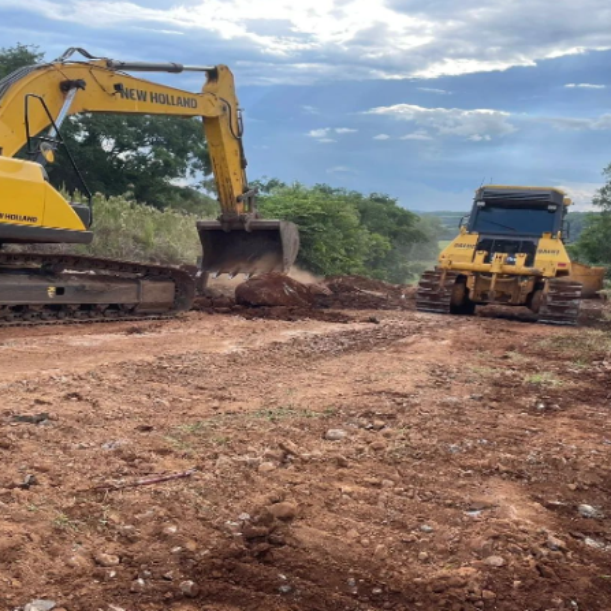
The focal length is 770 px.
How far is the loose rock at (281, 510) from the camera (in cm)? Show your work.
Edge pixels: (268, 510), (298, 510)
Real size ≈ 13.0 cm
Size in pixels = 298 - 268 = 30 px
Depth = focal length × real size / size in pixels = 770 × 13.0 / 30 = 333.7 cm
